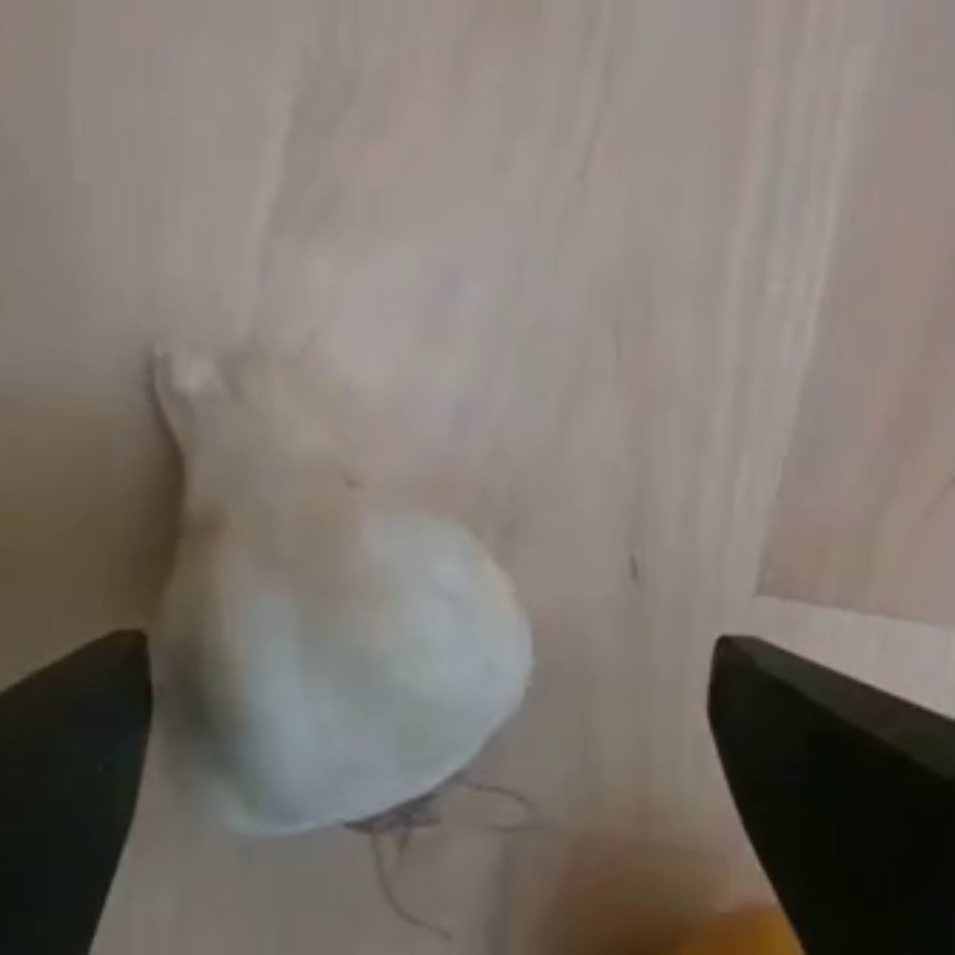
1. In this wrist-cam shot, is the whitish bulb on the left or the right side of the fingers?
Left.
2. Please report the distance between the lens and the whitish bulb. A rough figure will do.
Roughly 10 cm.
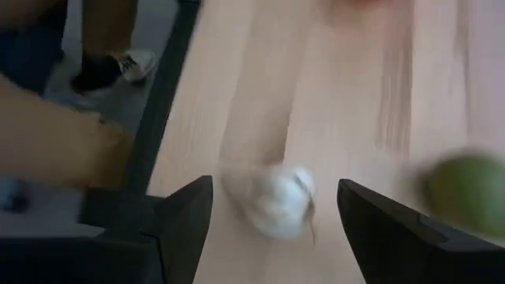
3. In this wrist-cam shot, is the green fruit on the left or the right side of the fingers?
Right.
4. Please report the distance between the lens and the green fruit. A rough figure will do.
Roughly 15 cm.
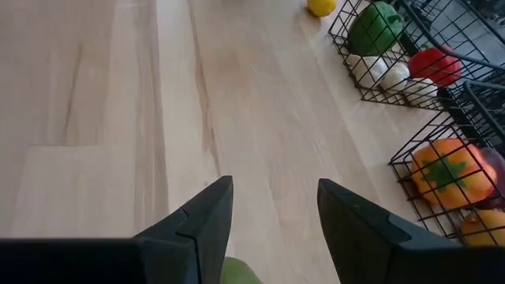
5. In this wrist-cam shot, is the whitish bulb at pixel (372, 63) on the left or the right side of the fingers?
Right.
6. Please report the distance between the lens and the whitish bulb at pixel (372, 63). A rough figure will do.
Roughly 39 cm.
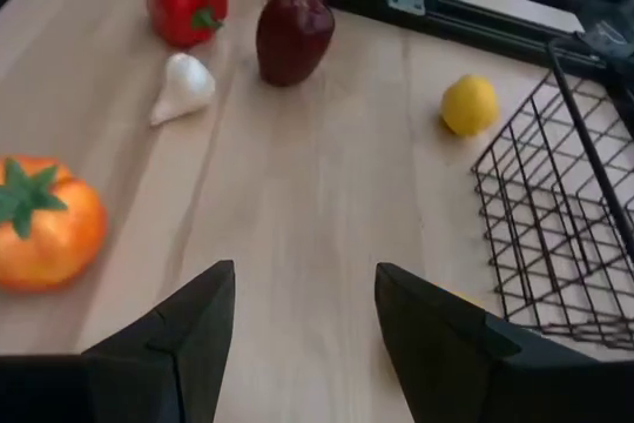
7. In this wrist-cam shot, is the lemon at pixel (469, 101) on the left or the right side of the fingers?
Right.
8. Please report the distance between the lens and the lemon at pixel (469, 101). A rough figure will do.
Roughly 37 cm.
